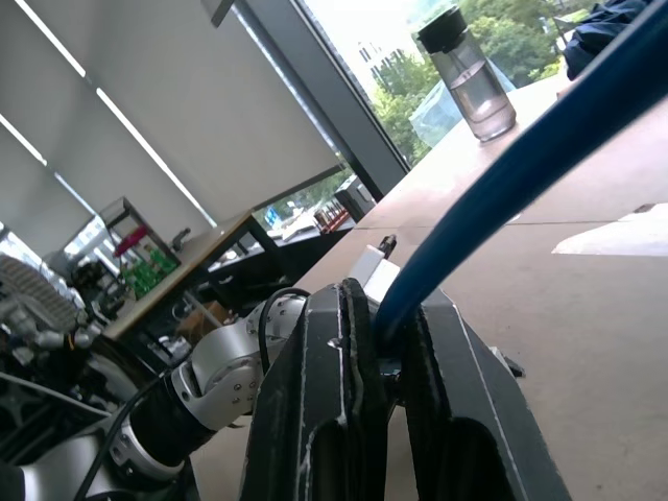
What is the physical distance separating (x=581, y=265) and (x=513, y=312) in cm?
6.1

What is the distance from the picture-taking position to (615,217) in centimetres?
32.0

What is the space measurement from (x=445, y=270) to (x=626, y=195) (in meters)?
0.35

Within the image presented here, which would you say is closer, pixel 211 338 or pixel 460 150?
pixel 211 338

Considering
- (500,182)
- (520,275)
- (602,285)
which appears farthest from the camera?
(520,275)

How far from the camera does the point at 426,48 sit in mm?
603

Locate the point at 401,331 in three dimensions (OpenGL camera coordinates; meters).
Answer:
(0.013, -0.015, -0.074)

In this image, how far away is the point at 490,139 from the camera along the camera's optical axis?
2.074 feet

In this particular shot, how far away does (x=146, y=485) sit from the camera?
0.30 meters

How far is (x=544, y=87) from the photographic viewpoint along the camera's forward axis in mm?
637

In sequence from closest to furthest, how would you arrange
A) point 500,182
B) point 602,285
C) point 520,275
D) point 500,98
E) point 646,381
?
point 500,182, point 646,381, point 602,285, point 520,275, point 500,98

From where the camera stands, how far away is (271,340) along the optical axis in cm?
30.9

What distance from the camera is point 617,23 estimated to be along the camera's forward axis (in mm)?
447

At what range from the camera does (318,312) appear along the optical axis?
0.08 m

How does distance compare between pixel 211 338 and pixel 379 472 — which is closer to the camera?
pixel 379 472

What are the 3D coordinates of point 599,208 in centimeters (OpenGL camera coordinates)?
(22.5, 3.5, -33.9)

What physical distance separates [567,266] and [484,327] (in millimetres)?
77

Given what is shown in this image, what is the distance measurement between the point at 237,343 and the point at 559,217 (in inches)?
11.66

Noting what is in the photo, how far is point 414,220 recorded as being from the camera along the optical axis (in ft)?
1.93

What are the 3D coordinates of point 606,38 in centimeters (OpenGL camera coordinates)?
(30.7, 23.5, -45.0)

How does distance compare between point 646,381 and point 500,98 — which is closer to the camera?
point 646,381

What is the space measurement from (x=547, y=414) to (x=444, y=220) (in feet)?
0.73

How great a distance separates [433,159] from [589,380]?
22.01 inches
